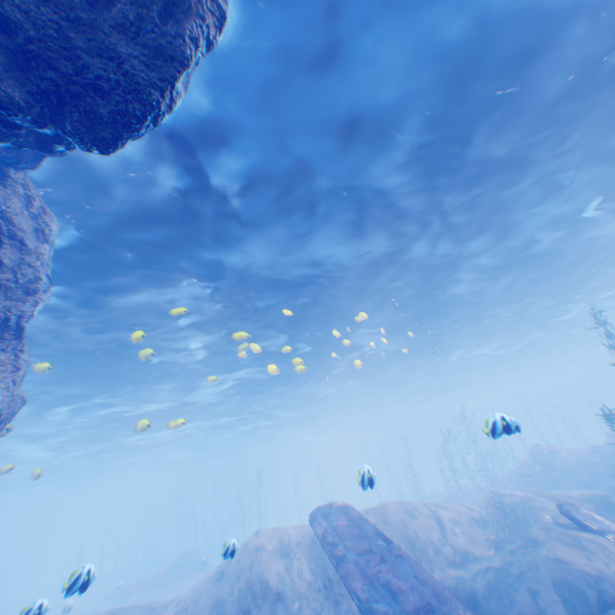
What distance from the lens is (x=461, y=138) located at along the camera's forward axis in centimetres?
962

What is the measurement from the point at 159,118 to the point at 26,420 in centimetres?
2707

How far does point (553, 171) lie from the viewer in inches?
461

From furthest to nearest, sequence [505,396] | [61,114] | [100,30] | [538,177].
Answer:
[505,396] → [538,177] → [61,114] → [100,30]

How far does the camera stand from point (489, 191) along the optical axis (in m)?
11.9

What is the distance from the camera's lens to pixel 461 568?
913 centimetres

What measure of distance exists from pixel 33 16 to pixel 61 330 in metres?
13.5

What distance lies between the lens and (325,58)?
703cm

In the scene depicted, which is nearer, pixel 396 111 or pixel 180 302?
pixel 396 111

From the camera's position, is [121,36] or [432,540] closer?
[121,36]

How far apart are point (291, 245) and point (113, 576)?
173 ft

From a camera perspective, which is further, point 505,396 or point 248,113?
point 505,396

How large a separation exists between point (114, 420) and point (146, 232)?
22.8 m

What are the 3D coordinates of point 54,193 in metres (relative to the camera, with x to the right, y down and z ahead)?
(-6.90, -3.10, 8.38)

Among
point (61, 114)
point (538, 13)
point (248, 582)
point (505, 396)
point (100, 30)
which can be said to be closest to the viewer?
point (100, 30)

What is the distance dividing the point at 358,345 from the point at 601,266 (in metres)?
16.6

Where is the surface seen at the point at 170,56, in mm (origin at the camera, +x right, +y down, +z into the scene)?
(-1846, -3387, 4145)

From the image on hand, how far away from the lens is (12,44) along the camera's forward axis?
3754 mm

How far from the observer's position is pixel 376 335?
2217cm

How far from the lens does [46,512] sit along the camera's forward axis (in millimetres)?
75438

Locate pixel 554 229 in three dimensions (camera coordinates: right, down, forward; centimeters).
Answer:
(1220, -386, 1516)

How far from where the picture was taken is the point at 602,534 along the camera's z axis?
852cm

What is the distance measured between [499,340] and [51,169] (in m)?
34.3
